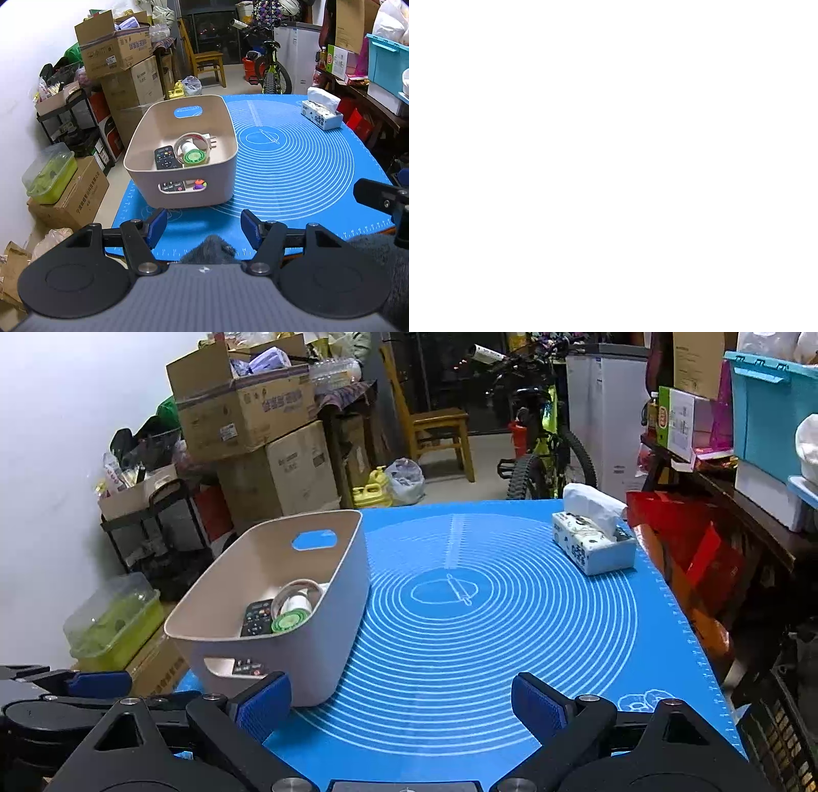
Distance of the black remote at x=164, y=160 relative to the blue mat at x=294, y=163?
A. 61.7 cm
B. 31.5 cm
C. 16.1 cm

B

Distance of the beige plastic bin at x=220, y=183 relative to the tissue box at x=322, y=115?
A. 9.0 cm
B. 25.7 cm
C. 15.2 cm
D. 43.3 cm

D

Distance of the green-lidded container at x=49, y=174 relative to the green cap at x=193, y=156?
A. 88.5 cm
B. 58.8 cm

A

